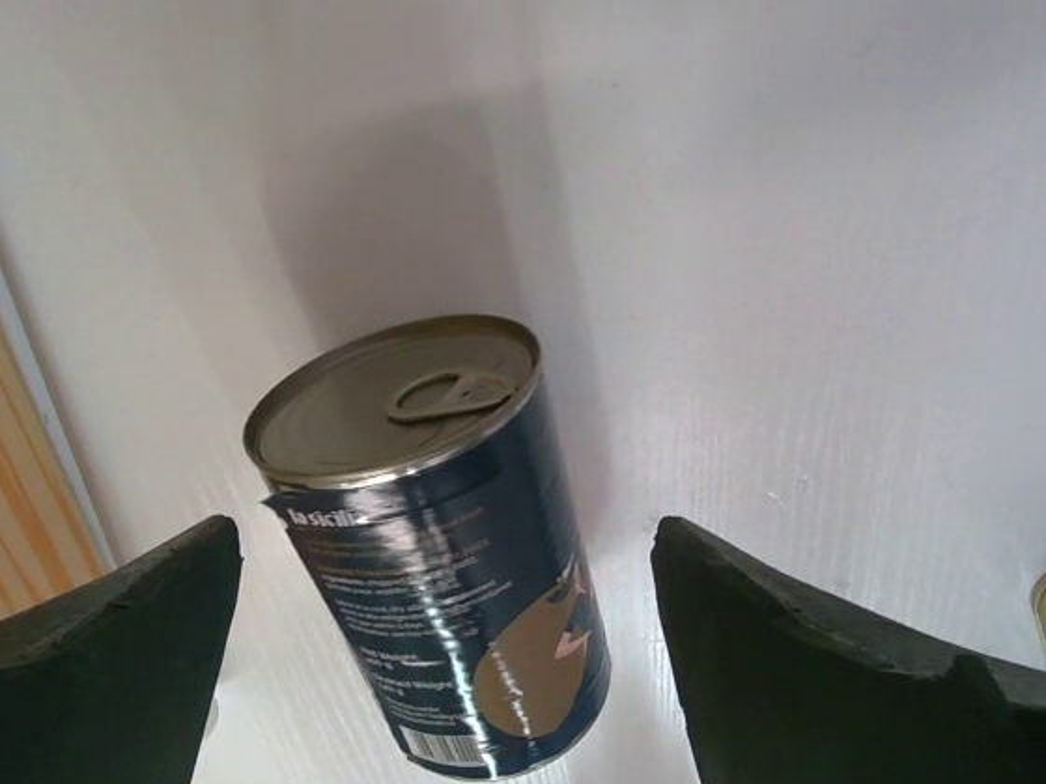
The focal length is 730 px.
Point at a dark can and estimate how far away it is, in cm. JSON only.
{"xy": [404, 452], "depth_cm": 16.0}
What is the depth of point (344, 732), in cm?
31.4
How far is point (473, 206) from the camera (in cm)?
19.3
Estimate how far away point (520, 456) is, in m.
0.168
